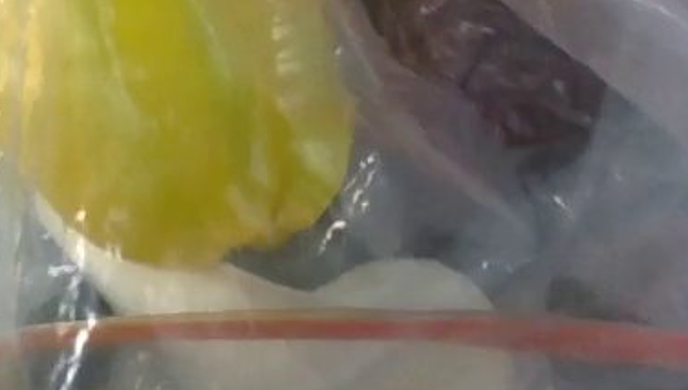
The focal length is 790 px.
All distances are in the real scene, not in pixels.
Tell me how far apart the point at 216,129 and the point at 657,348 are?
0.069 m

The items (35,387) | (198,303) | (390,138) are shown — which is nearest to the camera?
(35,387)

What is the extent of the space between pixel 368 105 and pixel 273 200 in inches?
1.41

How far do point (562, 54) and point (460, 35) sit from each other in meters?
0.021

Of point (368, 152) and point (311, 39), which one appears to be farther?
point (368, 152)

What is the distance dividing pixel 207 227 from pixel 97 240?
1.7cm

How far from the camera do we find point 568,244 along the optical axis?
168mm

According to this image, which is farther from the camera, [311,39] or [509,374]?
[509,374]

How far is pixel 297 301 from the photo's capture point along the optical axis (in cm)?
14.9

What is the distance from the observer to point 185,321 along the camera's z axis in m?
0.138

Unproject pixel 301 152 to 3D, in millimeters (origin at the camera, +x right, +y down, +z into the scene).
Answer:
(-7, -7, 125)

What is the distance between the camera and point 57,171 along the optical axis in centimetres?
11.7

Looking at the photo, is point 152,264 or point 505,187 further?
point 505,187

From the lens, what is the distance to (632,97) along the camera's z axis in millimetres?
162

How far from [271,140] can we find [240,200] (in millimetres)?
11

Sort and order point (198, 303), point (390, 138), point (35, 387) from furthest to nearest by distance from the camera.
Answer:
point (390, 138), point (198, 303), point (35, 387)

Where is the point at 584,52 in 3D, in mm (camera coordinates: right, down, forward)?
(47, -28, 156)

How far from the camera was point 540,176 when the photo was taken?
6.44 inches

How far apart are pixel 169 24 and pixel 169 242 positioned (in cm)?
3.3

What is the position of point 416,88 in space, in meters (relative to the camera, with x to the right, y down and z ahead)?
(0.014, -0.020, 0.153)

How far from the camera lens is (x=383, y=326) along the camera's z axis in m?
0.150

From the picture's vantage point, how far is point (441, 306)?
15.7 centimetres

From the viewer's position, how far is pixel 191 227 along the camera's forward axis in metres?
0.123
